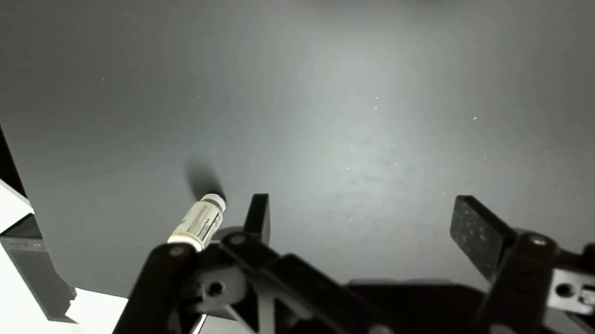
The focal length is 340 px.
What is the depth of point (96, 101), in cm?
49.2
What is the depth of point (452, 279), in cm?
55.7
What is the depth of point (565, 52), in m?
0.38
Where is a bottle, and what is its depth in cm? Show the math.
Position in the image: (197, 222)
Endpoints: (186, 213), (213, 234)
Span in the image = sqrt((213 - 186)^2 + (234 - 213)^2) = 34 px
Actual span: about 4.9 cm
Distance = focal length * actual span / span in the image = 340 * 4.9 / 34 = 49.0 cm
